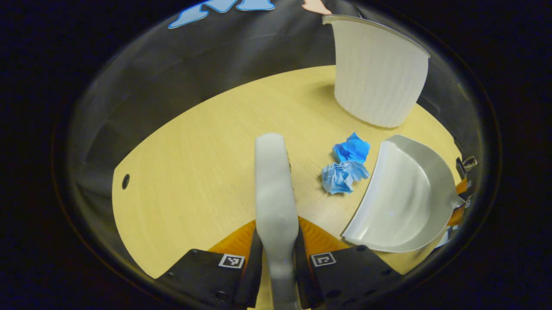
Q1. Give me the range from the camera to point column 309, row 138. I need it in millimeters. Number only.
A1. 233

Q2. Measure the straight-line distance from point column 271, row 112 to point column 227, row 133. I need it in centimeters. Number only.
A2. 10.5

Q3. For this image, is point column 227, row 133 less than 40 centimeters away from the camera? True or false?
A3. true

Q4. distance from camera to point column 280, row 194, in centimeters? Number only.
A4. 11.3

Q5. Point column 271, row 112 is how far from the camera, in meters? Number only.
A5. 0.277

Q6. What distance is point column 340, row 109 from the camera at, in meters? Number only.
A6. 0.271

